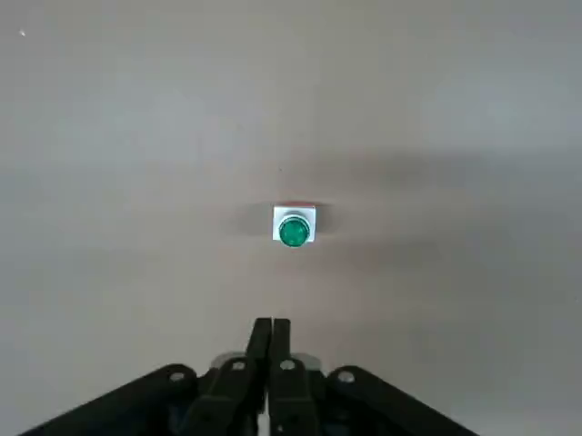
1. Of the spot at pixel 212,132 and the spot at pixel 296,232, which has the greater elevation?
the spot at pixel 296,232
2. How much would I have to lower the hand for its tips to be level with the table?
204 mm
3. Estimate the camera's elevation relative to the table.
346 mm
